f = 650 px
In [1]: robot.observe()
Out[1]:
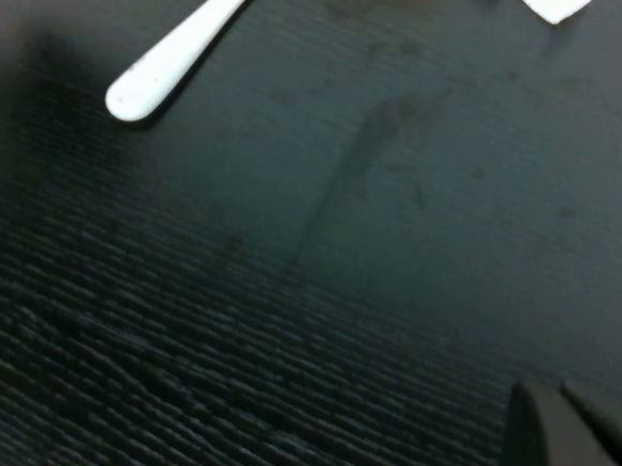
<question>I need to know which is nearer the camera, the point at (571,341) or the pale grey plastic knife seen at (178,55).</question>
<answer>point at (571,341)</answer>
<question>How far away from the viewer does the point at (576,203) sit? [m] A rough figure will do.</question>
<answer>0.28</answer>
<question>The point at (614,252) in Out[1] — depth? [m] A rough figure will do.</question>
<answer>0.27</answer>
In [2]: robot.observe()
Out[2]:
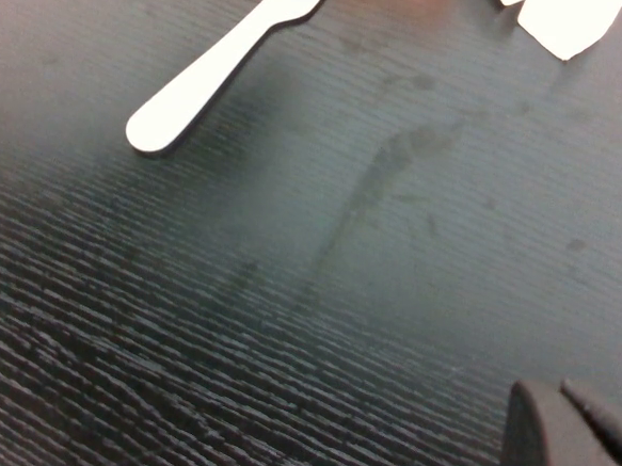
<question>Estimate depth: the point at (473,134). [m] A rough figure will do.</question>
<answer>0.30</answer>
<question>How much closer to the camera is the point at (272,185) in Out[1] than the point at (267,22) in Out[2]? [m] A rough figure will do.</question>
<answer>0.05</answer>
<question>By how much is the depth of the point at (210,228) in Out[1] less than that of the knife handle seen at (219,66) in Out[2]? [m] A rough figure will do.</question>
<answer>0.04</answer>
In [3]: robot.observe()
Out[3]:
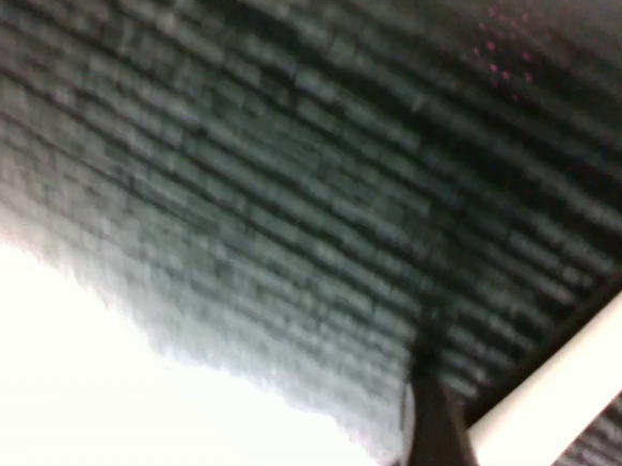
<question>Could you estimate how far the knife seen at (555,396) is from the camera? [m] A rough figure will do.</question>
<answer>0.12</answer>
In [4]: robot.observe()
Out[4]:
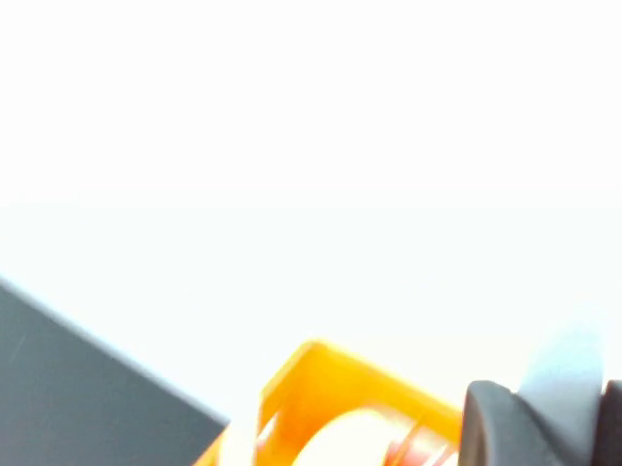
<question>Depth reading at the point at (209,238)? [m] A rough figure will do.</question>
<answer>0.46</answer>
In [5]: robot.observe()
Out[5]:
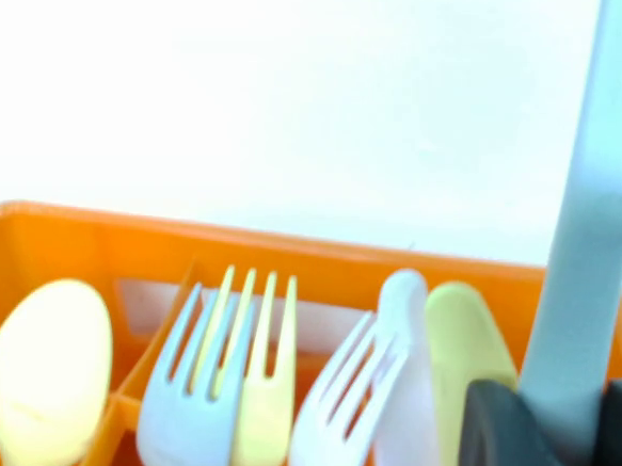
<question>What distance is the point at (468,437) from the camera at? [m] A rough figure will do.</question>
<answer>0.11</answer>
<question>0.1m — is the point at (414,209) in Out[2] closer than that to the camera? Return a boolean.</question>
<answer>false</answer>
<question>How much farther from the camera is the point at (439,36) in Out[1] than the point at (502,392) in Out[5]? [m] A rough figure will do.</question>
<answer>0.20</answer>
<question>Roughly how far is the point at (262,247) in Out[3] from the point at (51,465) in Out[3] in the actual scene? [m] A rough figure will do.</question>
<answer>0.07</answer>
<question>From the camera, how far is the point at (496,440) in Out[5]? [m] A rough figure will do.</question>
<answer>0.09</answer>
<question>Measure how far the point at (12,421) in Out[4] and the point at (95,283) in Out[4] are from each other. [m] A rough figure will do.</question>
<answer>0.13</answer>
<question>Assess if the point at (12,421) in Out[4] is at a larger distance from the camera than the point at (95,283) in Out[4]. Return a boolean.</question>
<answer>false</answer>
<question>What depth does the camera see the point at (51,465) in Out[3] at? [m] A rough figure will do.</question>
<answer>0.13</answer>
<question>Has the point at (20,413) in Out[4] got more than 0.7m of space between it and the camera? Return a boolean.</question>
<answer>false</answer>
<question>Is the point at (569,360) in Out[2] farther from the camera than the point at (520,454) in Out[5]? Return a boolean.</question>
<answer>true</answer>
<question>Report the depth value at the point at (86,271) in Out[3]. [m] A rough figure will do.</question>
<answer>0.12</answer>
